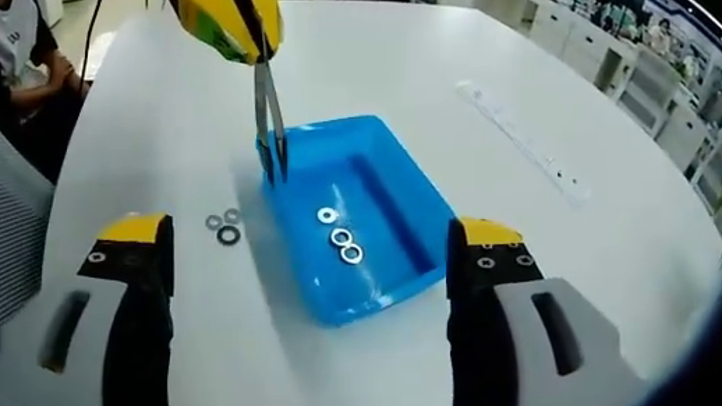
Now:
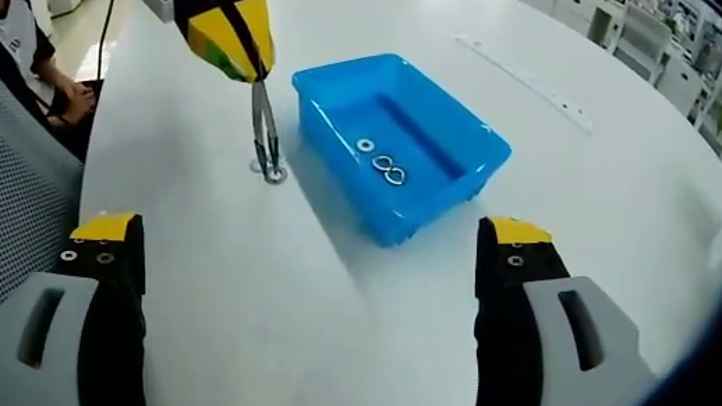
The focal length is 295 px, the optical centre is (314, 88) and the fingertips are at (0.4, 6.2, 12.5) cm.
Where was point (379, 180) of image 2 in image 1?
[333, 258]
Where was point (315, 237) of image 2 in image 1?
[257, 313]
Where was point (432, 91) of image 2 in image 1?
[408, 165]
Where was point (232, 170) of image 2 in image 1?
[190, 221]
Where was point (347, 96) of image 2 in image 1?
[318, 157]
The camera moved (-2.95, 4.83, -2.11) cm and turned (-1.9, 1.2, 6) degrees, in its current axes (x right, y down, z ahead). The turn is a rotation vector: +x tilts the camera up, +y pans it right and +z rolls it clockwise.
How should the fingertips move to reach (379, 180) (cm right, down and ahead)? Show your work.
In image 1: (333, 258)
Lens distortion: too large to triangulate
Depth by eye ≈ 23.1 cm
Right of the camera ≈ 5.4 cm
Down from the camera ≈ 7.6 cm
Offset = (right, down, depth) - fingertips = (5.4, 7.6, 23.1) - (0.4, 6.2, 12.5) = (5.0, 1.4, 10.6) cm
Between the fingers? no
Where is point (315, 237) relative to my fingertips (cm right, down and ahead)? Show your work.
In image 1: (257, 313)
Lens distortion: too large to triangulate
Depth by eye ≈ 18.9 cm
Right of the camera ≈ 0.1 cm
Down from the camera ≈ 10.5 cm
Offset = (right, down, depth) - fingertips = (0.1, 10.5, 18.9) - (0.4, 6.2, 12.5) = (-0.3, 4.3, 6.4) cm
Between the fingers? no
